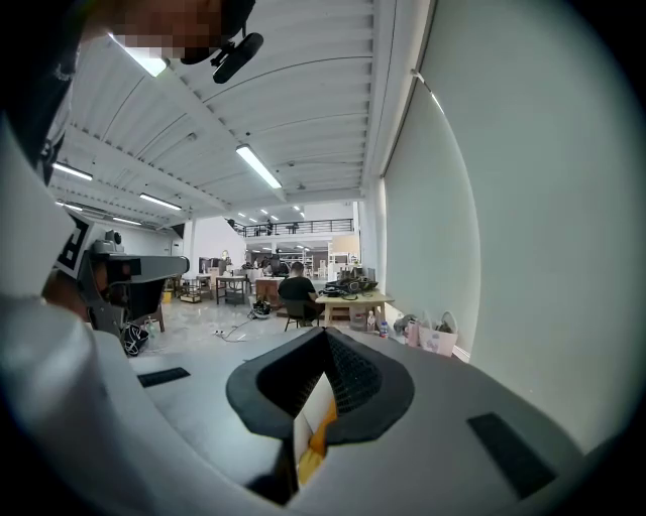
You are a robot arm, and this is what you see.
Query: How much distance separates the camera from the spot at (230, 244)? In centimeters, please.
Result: That's 450.2cm.
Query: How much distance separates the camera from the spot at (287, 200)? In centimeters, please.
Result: That's 359.6cm.
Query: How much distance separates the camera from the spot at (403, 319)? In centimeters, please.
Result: That's 131.7cm.
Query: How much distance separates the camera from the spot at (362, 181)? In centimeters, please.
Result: That's 280.5cm.
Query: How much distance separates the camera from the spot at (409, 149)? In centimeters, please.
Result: That's 120.4cm.
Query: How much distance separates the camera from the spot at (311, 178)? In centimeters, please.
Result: That's 294.8cm.
